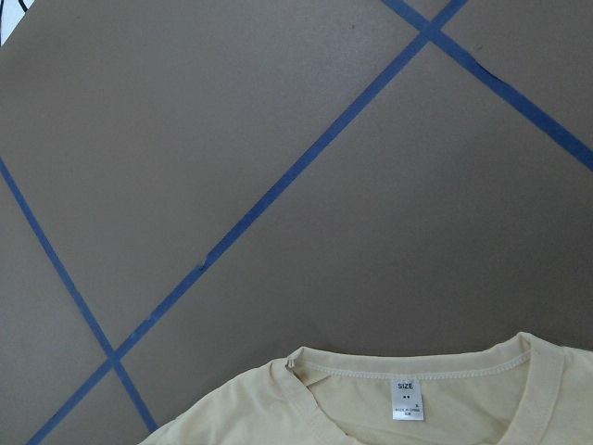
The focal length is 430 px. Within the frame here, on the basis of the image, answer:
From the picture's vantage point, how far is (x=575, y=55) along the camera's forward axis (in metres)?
0.283

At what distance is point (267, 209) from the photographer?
14.01 inches

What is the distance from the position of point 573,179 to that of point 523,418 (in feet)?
0.513

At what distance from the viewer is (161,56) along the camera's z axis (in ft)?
1.379

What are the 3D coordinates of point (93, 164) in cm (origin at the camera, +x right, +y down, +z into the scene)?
(-21.0, -5.8, 43.9)

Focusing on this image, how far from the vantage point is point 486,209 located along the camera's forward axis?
294 millimetres

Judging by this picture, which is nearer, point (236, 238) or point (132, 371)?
point (236, 238)

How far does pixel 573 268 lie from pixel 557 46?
5.86 inches

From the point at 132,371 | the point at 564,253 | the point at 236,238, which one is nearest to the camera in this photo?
the point at 564,253

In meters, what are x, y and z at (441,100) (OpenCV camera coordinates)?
(0.105, -0.088, 0.314)

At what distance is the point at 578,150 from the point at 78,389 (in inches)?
18.31

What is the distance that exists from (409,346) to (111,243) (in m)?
0.290

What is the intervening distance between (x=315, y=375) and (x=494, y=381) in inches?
4.84

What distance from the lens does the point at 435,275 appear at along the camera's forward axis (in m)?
0.302

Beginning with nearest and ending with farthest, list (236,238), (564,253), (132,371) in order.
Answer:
(564,253)
(236,238)
(132,371)

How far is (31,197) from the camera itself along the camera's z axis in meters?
0.469

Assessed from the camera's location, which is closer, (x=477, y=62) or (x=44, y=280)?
(x=477, y=62)

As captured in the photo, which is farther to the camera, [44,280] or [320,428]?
[44,280]

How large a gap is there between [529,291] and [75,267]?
0.405 m

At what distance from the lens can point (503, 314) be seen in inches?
11.13

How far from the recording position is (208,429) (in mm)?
345

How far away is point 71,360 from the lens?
16.50 inches

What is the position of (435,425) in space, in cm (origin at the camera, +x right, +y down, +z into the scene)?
(9.3, 13.8, 28.9)
